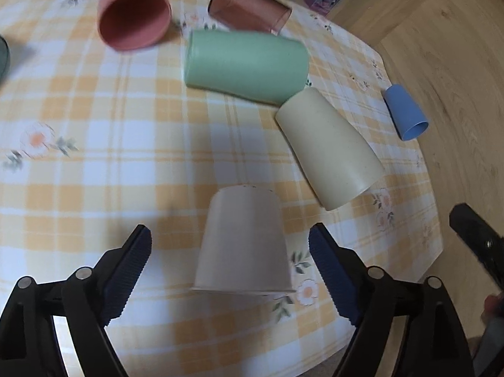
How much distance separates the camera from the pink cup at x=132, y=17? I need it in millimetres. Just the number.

209

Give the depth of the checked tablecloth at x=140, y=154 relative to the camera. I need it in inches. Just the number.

6.8

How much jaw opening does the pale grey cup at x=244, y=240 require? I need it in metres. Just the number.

0.051

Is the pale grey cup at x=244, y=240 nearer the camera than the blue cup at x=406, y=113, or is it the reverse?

pale grey cup

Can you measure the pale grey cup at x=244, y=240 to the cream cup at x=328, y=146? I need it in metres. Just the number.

0.113

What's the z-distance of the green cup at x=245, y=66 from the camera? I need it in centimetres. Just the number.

18.3

